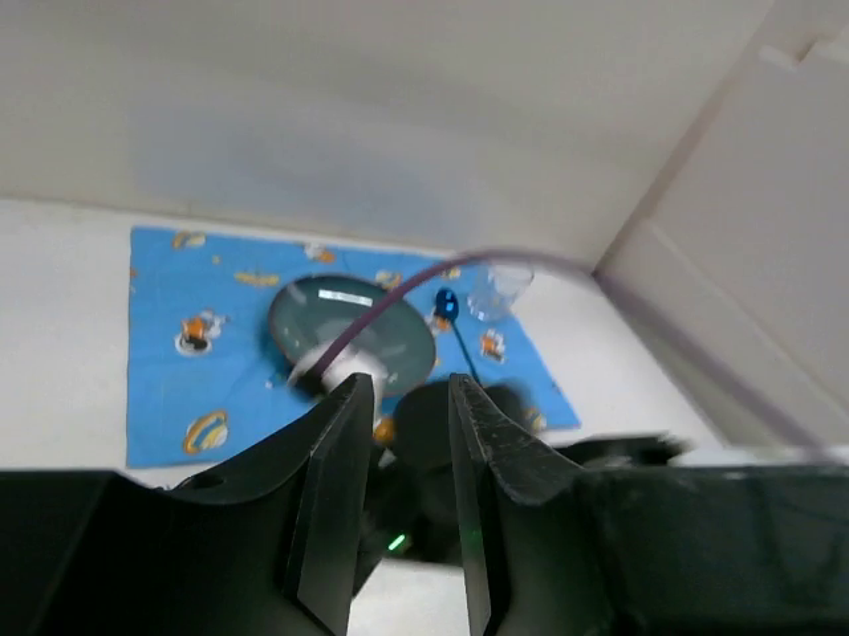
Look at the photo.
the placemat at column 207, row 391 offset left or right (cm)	left: 22.2
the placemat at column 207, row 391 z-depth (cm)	53.4
